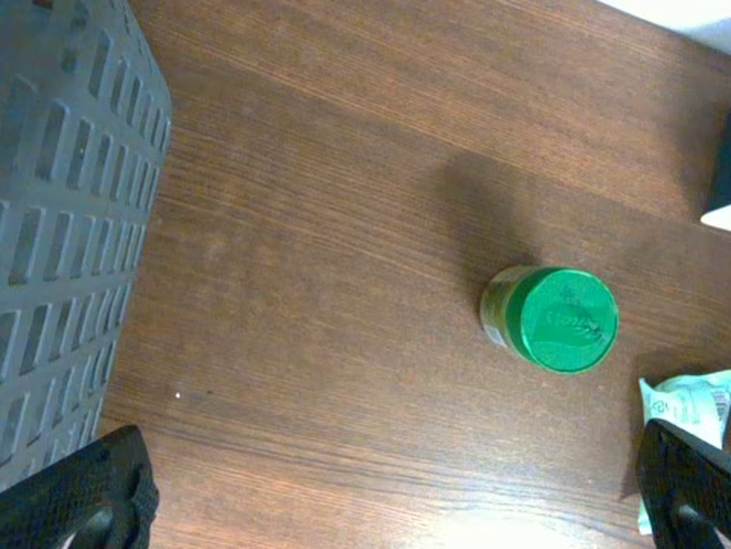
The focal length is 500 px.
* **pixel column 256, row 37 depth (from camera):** 36.6 centimeters
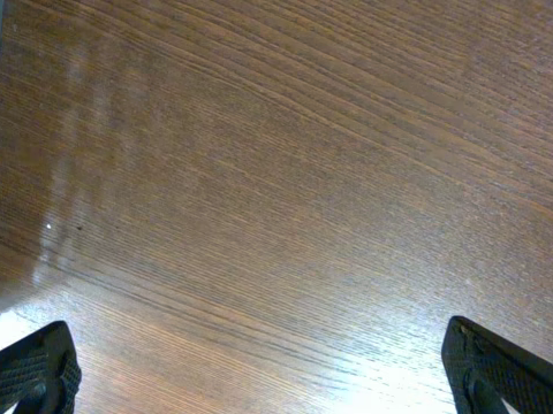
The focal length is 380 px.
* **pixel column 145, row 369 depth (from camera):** 27.9 centimeters
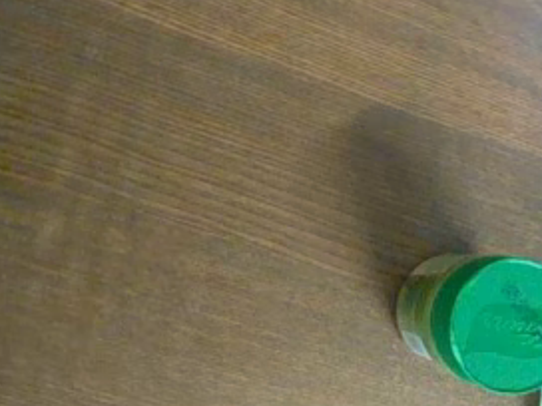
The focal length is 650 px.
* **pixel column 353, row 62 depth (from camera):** 39.1 centimeters
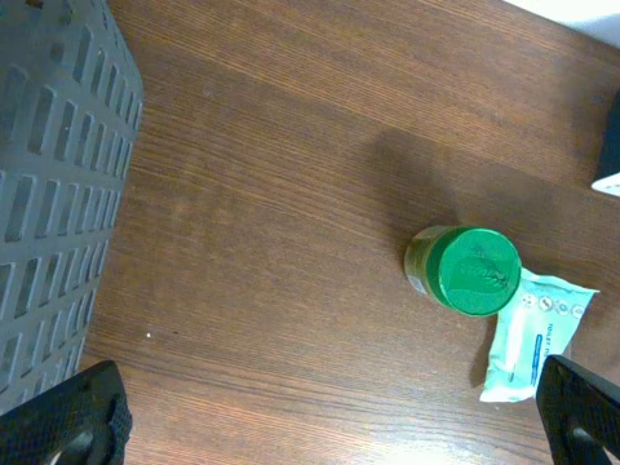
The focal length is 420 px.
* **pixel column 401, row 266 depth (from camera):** 38.4 centimeters
